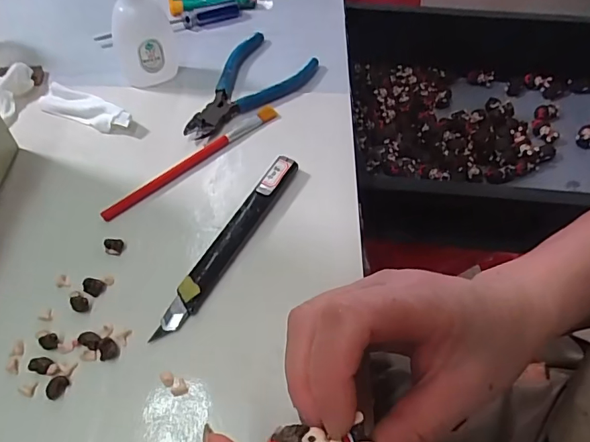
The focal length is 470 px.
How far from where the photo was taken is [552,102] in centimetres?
81.5

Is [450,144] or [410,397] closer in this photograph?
[410,397]

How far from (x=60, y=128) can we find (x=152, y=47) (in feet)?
0.29

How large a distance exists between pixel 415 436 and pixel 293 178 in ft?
0.58

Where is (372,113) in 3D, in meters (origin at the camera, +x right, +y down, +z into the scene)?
(0.125, -0.175, 0.769)

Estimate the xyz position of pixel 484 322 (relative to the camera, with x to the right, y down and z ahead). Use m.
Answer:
(0.080, 0.043, 0.202)

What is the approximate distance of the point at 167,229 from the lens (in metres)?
0.29

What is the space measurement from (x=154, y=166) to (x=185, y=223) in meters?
0.06

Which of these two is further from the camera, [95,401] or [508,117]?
[508,117]

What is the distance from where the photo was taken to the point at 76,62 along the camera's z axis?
1.316ft

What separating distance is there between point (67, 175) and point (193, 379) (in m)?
0.17

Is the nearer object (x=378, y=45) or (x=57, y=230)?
(x=57, y=230)

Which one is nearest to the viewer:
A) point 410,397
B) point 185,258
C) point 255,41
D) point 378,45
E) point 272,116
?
point 410,397

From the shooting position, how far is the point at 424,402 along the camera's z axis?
0.619ft

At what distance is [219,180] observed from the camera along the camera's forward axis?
311mm

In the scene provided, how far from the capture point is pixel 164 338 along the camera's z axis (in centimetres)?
24.5

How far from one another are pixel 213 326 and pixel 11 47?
1.004 ft

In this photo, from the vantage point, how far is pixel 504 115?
763 mm

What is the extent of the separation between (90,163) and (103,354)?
141 mm

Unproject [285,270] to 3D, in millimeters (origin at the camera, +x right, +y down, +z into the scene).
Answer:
(-6, 28, 266)

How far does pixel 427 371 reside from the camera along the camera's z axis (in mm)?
198

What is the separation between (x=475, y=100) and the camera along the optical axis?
0.80 meters

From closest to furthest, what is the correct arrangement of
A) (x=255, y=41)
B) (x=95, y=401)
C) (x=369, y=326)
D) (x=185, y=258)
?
(x=369, y=326) < (x=95, y=401) < (x=185, y=258) < (x=255, y=41)
